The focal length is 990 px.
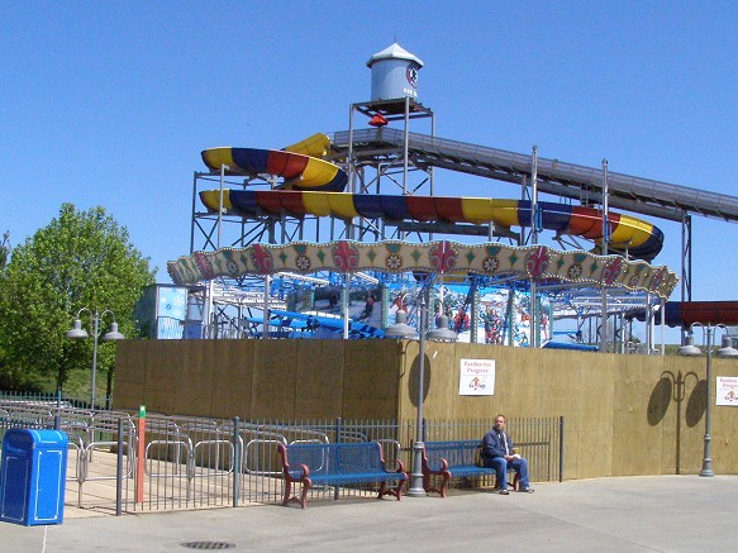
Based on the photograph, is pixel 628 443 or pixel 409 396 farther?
pixel 628 443

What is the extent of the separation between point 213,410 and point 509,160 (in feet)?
90.1

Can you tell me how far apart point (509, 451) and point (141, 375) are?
383 inches

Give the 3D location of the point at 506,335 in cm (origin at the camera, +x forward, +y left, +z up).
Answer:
(3862, -539, -232)

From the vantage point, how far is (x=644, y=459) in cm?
2154

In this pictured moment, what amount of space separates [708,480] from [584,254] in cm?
685

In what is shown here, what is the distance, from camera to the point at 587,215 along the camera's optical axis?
1529 inches

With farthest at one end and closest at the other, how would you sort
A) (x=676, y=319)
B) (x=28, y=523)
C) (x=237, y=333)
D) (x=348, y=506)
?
(x=676, y=319) > (x=237, y=333) > (x=348, y=506) > (x=28, y=523)

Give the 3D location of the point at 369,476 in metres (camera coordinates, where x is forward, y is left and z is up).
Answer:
(15.33, 0.00, -3.11)

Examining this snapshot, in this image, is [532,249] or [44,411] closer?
[44,411]

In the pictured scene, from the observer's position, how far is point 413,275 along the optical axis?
37814mm

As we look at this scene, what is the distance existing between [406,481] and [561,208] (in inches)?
966

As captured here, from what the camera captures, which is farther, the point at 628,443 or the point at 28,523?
the point at 628,443

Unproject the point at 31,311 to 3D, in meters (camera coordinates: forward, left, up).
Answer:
(45.06, 15.31, -1.61)

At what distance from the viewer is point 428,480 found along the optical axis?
16.9 m

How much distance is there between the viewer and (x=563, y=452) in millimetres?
19669

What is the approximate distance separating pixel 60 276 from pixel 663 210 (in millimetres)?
27961

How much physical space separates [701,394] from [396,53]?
27753mm

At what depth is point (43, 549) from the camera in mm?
10581

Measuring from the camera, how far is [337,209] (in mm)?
36033

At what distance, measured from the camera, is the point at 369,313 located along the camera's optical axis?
36728 millimetres

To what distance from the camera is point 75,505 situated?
14.1 m

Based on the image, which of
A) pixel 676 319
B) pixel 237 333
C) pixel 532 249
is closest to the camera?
pixel 532 249
